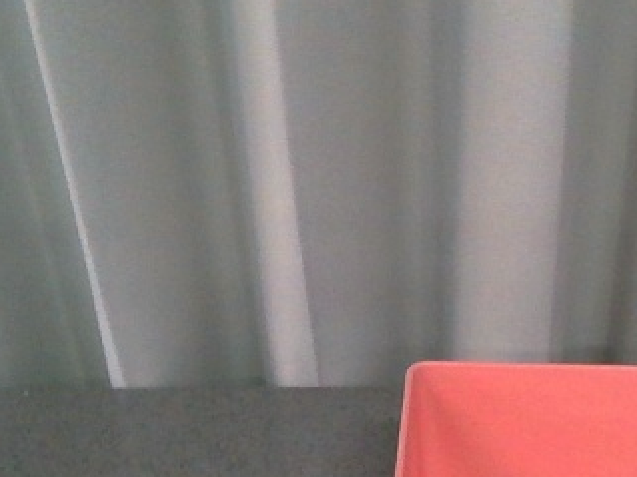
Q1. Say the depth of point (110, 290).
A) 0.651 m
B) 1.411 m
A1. A

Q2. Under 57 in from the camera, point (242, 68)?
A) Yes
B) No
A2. A

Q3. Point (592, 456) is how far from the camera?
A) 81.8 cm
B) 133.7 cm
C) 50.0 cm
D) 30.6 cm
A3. C

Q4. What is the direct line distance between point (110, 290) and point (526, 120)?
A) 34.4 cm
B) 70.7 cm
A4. A

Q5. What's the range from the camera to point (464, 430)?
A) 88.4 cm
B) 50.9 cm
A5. B

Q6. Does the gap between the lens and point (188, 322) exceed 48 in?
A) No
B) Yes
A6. A

